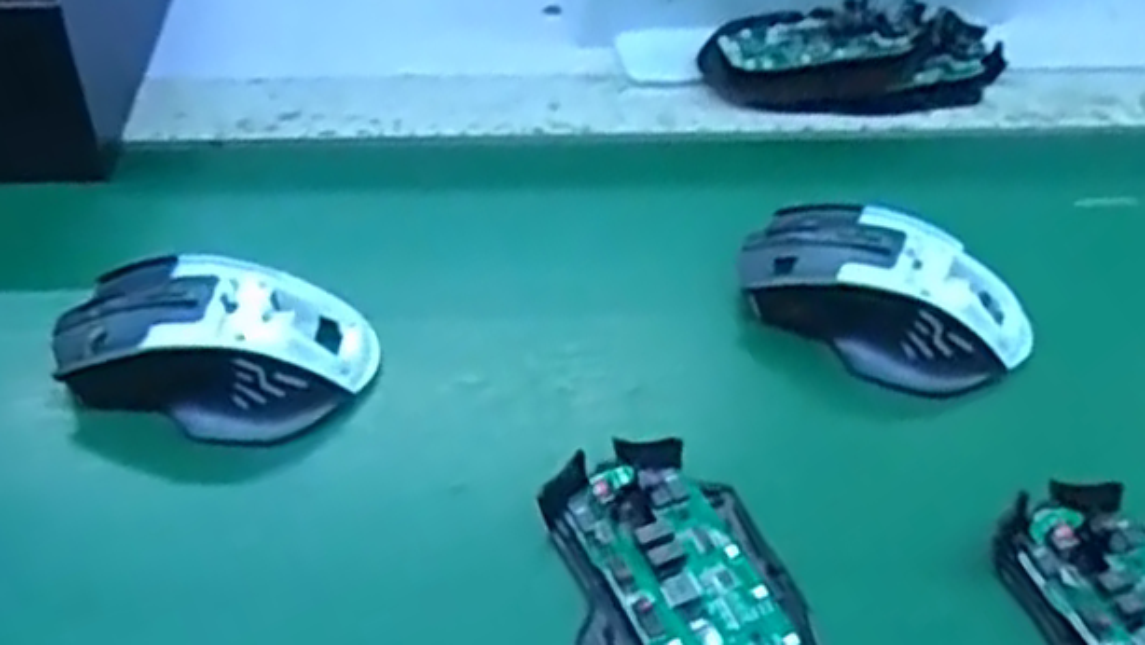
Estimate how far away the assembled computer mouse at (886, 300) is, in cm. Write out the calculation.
Edges: (764, 226), (1016, 368)
True size ≈ 11.4 cm
Size in pixels = √((1016 - 764)² + (368 - 226)²) = 289 px
Focal length ≈ 1220 px
Distance from the camera = focal length × true size / size in pixels = 1220 × 11.4 / 289 = 48.1 cm
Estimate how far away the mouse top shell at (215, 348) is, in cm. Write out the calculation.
Edges: (74, 306), (363, 392)
True size ≈ 11.3 cm
Size in pixels = √((363 - 74)² + (392 - 306)²) = 302 px
Distance from the camera = focal length × true size / size in pixels = 1220 × 11.3 / 302 = 45.6 cm
